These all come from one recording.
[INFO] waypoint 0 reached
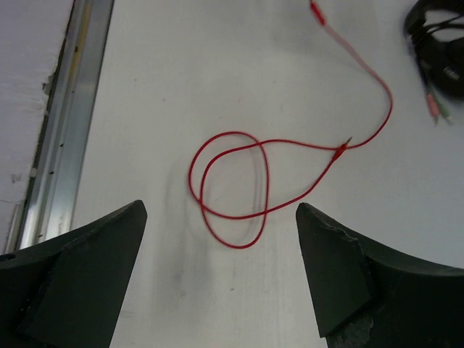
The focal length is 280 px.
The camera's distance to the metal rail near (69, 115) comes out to 28.8 centimeters.
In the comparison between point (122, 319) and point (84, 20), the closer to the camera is point (122, 319).
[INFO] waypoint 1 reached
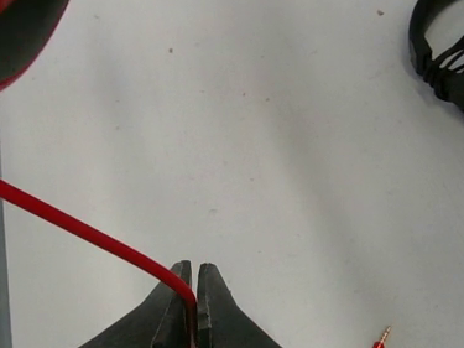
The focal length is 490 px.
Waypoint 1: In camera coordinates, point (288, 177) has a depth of 43.2 centimeters.
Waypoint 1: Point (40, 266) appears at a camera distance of 43.9 centimeters.
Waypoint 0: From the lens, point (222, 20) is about 36.4 centimeters away.
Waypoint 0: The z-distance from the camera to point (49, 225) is 25.7 centimeters.
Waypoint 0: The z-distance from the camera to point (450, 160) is 39.5 centimeters.
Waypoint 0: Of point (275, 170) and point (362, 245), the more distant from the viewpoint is point (275, 170).
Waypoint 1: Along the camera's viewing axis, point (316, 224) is 40.5 centimeters out.
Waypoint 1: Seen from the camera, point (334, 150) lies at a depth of 43.6 centimeters.
